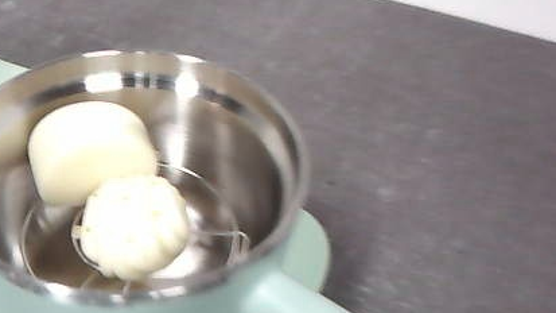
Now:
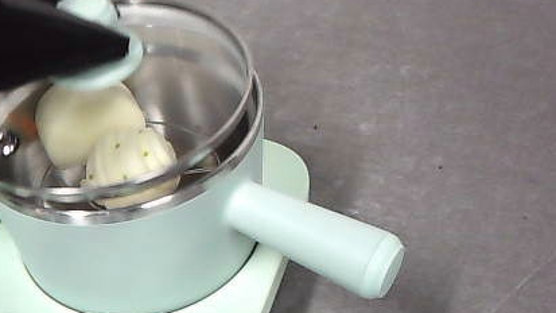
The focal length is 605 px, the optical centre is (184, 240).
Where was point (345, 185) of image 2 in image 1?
[358, 257]
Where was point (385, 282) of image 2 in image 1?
out of view
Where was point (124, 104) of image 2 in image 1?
[136, 143]
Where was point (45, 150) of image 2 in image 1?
[32, 178]
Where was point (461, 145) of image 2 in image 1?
[484, 230]
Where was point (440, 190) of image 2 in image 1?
[459, 280]
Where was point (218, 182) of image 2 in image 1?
[242, 273]
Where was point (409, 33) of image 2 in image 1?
[439, 92]
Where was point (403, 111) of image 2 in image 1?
[426, 180]
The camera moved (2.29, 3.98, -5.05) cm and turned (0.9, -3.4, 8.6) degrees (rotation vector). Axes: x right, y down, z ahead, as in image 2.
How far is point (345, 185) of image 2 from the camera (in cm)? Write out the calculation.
Same point in image 1: (358, 257)
Lens distortion: small
Corrected for the turn = (358, 257) rotated by (-0.9, 3.4, -8.6) degrees = (399, 237)
Shift in x = 399 − 345 = 54 px
Pixels from centre = 399 − 184 = 215 px
Depth = (focal length × move right − pixels from centre × move ahead) ÷ shift = (605 × 2.29 − 215 × (-5.05)) ÷ 54 = (1385.45 − (-1085.75)) ÷ 54 = 2471.2 ÷ 54 = 45.8 cm
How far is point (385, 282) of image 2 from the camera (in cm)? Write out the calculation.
Same point in image 1: out of view, so can't triangulate
Depth by eye ≈ 27.2 cm
